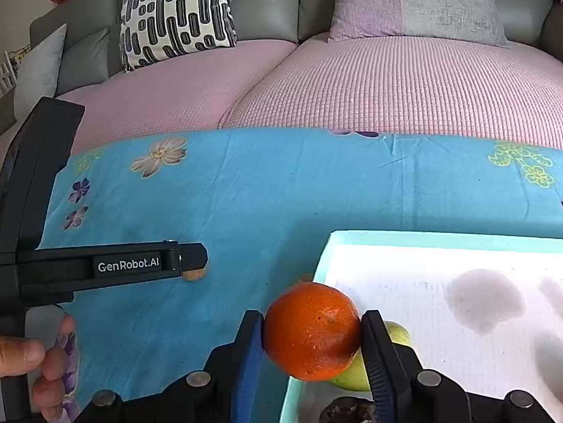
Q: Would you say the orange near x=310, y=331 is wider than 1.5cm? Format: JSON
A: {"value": true}
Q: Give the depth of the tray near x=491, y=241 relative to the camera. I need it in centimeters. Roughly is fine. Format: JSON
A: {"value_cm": 20}
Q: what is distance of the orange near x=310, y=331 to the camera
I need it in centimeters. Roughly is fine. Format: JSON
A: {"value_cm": 11}
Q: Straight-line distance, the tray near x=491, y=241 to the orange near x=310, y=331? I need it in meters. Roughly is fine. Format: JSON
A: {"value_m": 0.16}
